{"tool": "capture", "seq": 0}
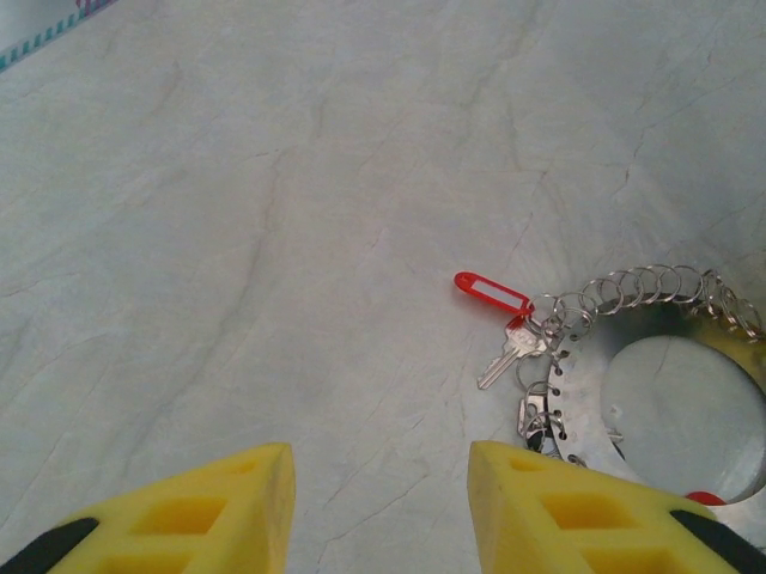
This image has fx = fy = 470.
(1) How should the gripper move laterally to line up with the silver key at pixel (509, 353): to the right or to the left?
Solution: Right
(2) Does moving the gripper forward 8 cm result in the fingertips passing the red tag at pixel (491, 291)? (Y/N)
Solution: N
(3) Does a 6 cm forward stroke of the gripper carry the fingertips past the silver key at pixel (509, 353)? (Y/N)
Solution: N
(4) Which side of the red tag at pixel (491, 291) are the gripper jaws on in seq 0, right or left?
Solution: Left
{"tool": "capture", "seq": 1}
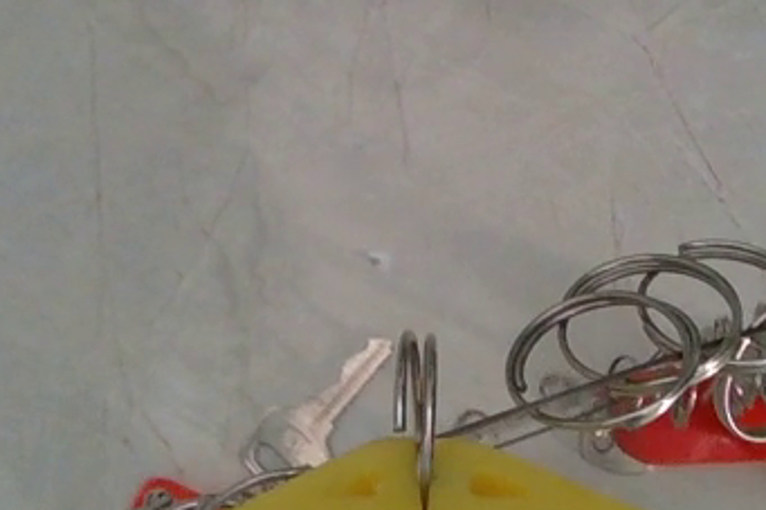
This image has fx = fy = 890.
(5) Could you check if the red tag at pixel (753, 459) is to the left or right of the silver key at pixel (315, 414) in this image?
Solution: Right
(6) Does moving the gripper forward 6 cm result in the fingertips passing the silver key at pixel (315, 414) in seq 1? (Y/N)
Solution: N
